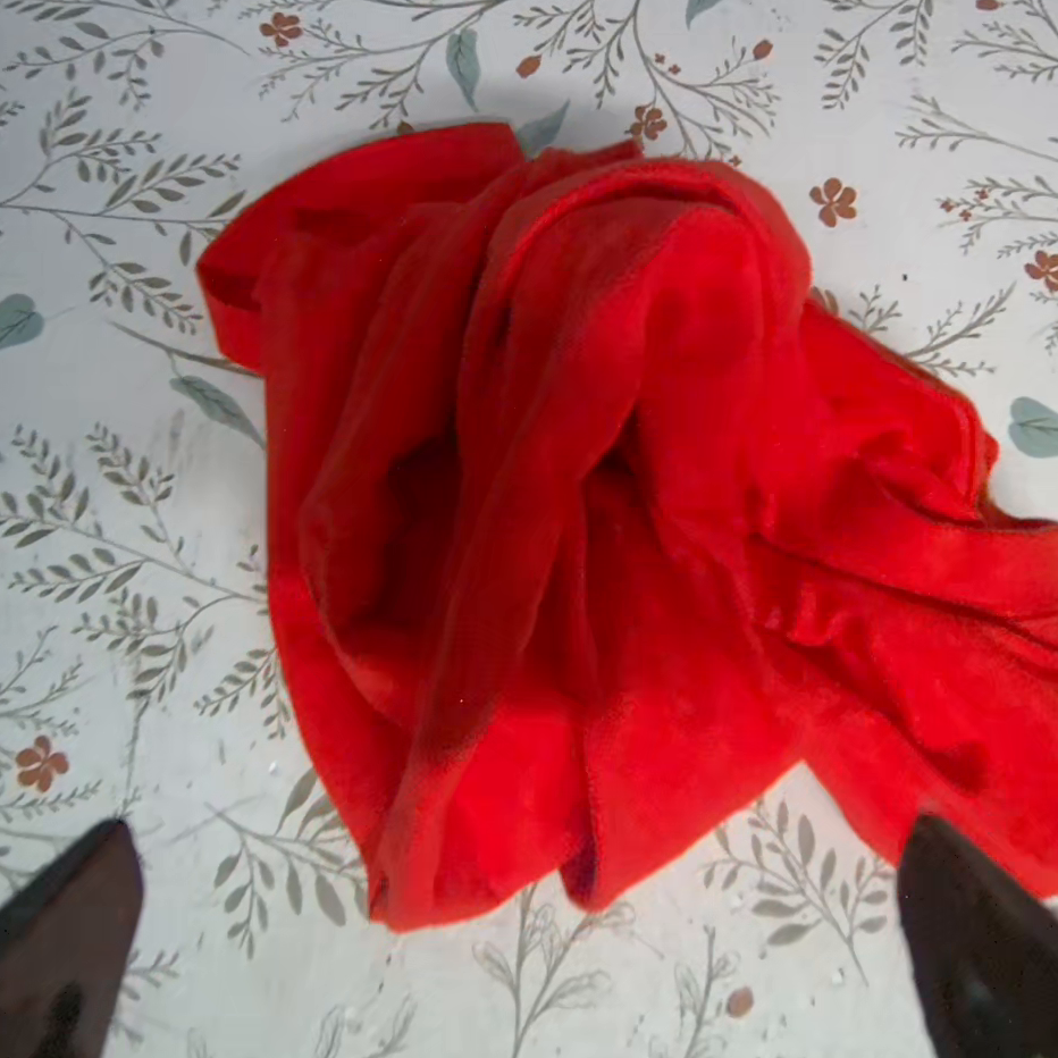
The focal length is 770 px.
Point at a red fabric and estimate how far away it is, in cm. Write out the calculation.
Pixel: (647, 555)
Edge pixels: (271, 611), (993, 458)
Size in pixels = √((993 - 271)² + (611 - 458)²) = 738 px
Physical size ≈ 19.4 cm
Depth = focal length · physical size / size in pixels = 770 · 19.4 / 738 = 20.2 cm
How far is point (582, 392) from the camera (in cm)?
14.9
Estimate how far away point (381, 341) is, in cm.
20.0
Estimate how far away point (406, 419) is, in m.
0.186
